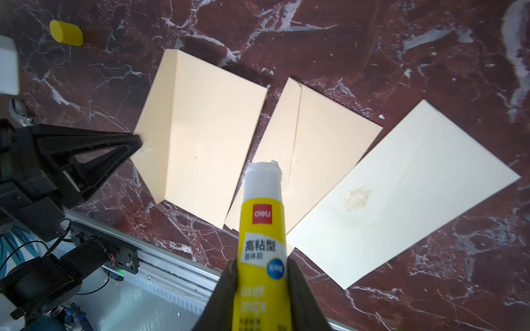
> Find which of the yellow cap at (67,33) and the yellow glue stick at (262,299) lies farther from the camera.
The yellow cap
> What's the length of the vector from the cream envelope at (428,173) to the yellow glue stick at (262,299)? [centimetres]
21.6 cm
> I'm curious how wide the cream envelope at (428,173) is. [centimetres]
11.0 cm
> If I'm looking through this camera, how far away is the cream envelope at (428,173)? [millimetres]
193 mm
